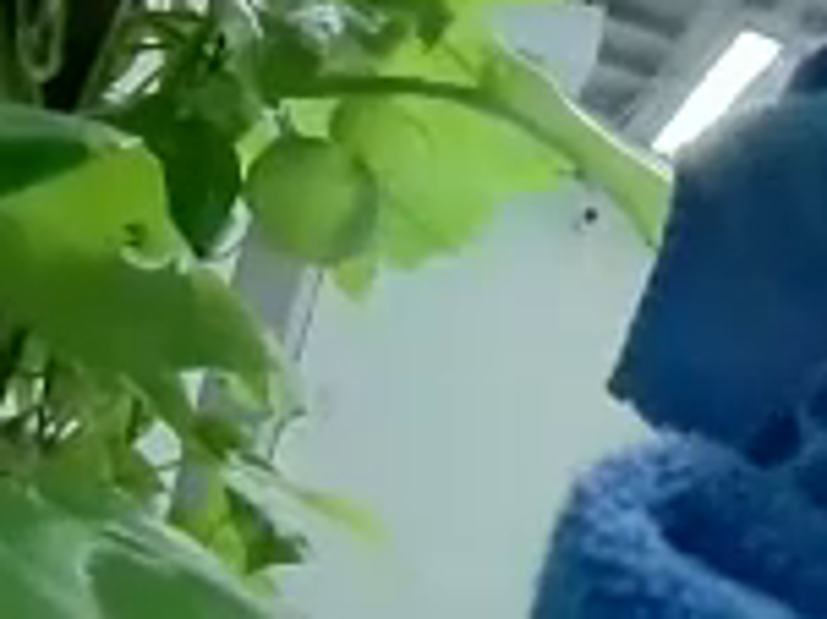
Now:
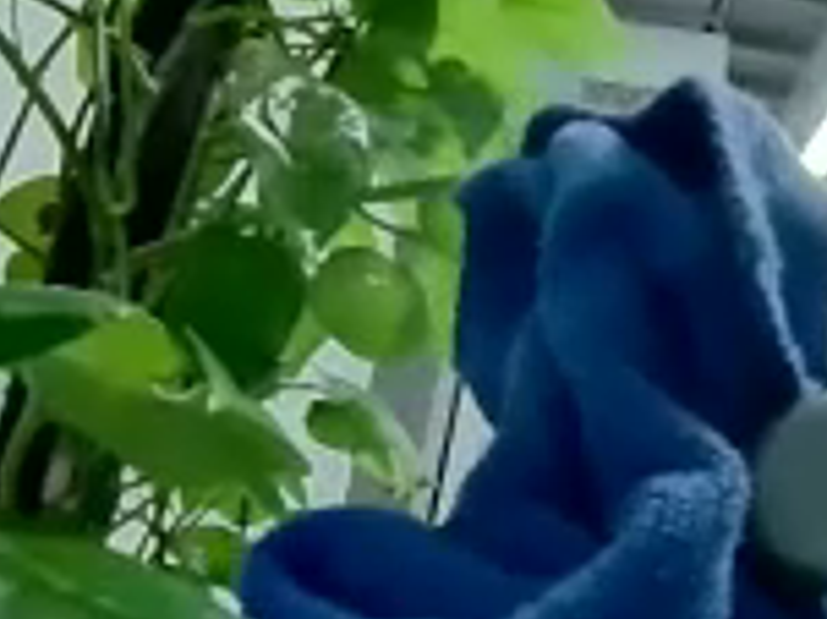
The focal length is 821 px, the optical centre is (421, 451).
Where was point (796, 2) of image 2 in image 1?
out of view
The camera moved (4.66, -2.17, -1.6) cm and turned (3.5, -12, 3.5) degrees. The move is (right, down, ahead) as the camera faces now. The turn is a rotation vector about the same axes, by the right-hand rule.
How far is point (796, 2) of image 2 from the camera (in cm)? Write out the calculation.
Match in image 1: out of view, so can't triangulate
Depth ≈ 305.2 cm
